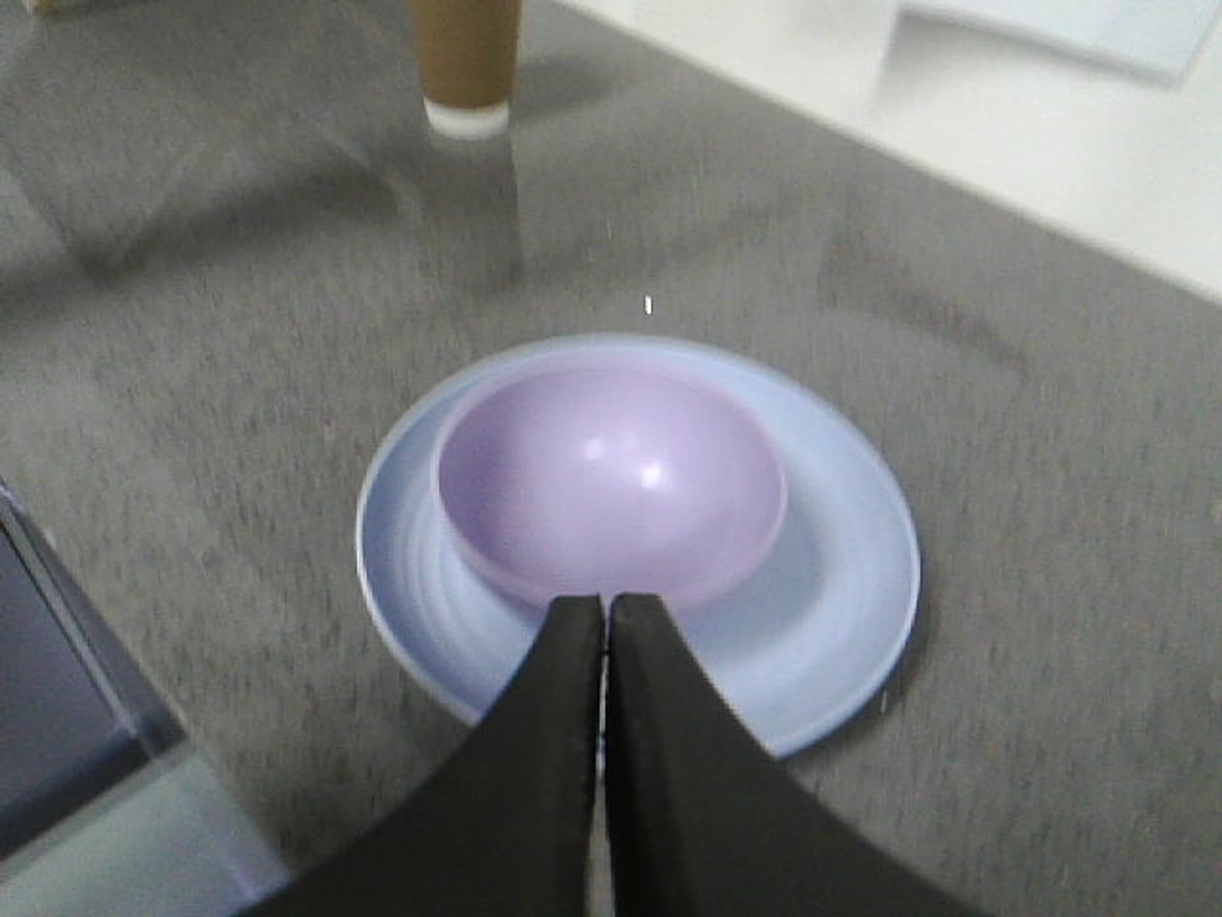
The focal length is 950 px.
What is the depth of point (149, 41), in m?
0.709
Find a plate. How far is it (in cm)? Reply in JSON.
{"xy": [804, 640], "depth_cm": 37.2}
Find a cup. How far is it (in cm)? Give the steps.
Pixel: (464, 37)
Edge pixels: (419, 69), (514, 69)
Size in the image = 514 − 419 = 95 px
Real size ≈ 6.5 cm
Depth = focal length × real size ÷ size in the image = 950 × 6.5 ÷ 95 = 65.0 cm
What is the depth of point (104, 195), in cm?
56.0
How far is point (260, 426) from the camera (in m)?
0.439
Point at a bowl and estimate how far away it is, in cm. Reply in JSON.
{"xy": [604, 472], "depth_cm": 42.9}
